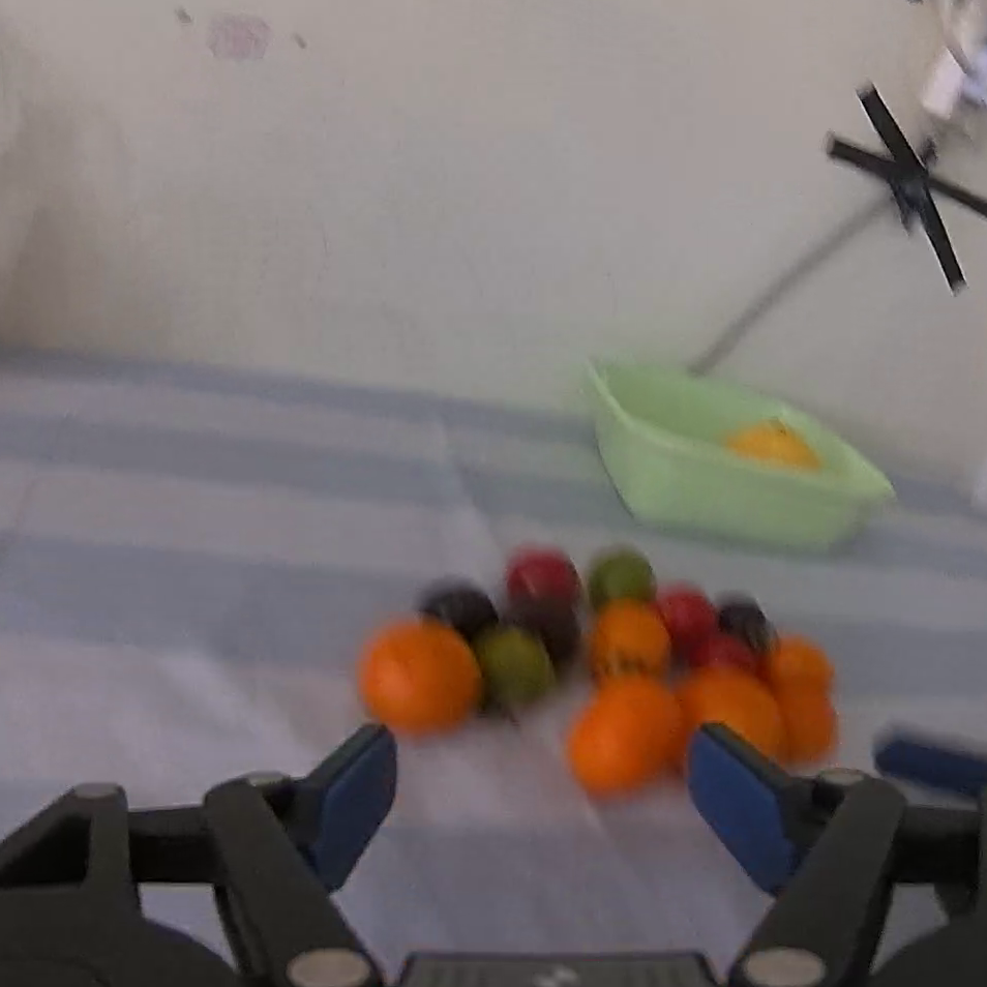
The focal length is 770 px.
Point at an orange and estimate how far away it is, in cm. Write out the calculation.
Position in the image: (419, 674)
Endpoints: (358, 676), (480, 676)
Span in the image = 480 - 358 = 122 px
Actual span ≈ 3.8 cm
Distance from the camera = focal length * actual span / span in the image = 770 * 3.8 / 122 = 24.0 cm
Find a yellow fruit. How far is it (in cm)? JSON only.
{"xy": [770, 441], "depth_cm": 42.3}
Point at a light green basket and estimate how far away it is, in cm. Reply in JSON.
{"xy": [678, 491], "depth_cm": 40.5}
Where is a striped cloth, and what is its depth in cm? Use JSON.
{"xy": [131, 575], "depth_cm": 26.0}
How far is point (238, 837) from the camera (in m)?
0.080
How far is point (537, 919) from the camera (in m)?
0.195
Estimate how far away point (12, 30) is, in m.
0.299
